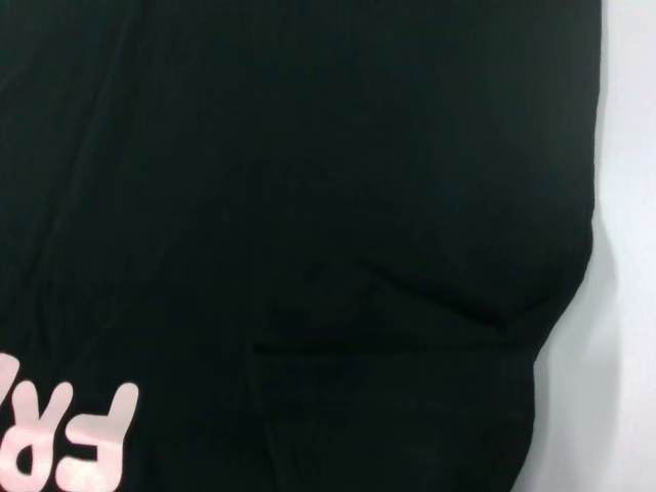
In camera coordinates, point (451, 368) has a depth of 0.23m.
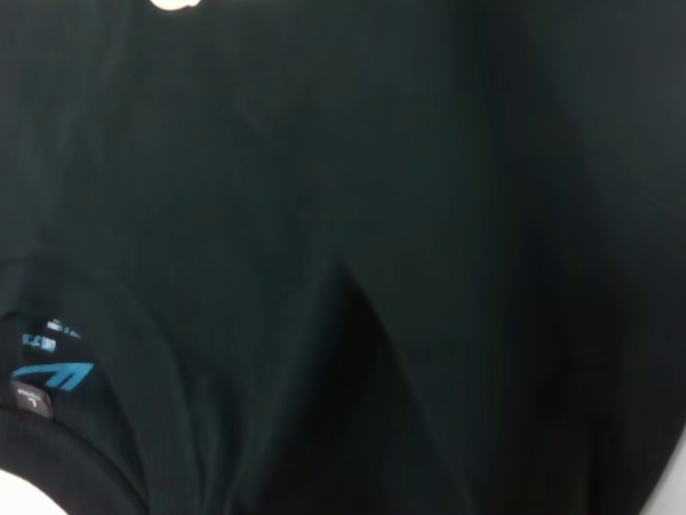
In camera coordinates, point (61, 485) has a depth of 0.29m.
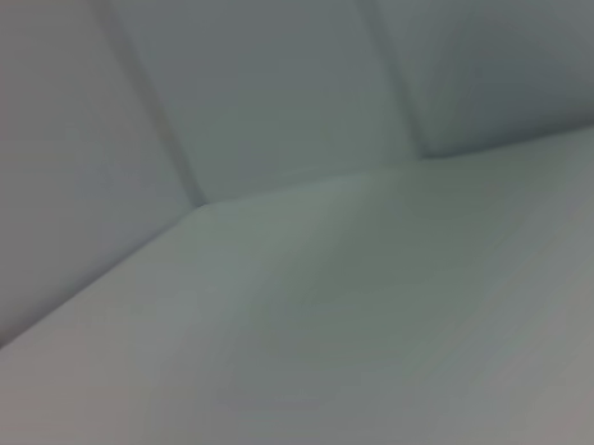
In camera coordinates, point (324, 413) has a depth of 0.53m.
